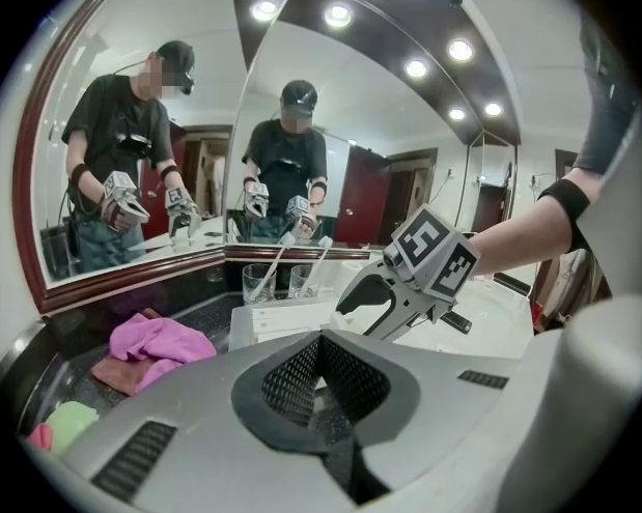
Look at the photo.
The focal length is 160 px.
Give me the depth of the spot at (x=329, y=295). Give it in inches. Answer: 18 inches
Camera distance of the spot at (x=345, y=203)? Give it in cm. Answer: 192 centimeters
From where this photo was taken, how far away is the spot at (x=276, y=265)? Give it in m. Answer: 0.36 meters
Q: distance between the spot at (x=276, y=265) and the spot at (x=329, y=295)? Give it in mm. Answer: 188 millimeters
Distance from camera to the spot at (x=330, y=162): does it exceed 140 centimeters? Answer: Yes
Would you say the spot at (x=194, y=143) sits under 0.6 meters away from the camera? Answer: No
